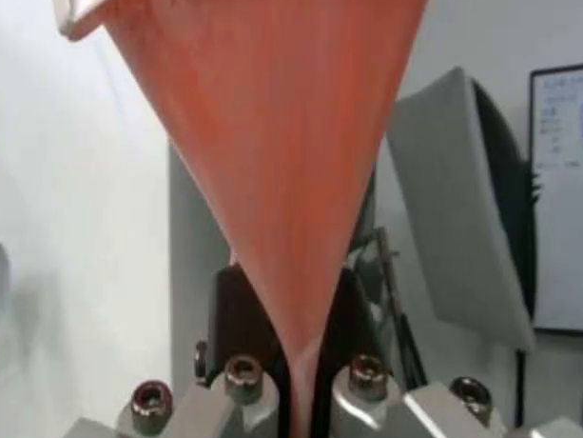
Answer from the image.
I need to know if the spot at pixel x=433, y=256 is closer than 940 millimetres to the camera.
no
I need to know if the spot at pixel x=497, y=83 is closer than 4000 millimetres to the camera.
yes
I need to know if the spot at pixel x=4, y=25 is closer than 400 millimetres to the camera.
no
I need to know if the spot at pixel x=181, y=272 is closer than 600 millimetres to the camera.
no
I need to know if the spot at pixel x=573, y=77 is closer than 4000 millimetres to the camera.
yes
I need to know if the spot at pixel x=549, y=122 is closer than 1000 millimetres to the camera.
no
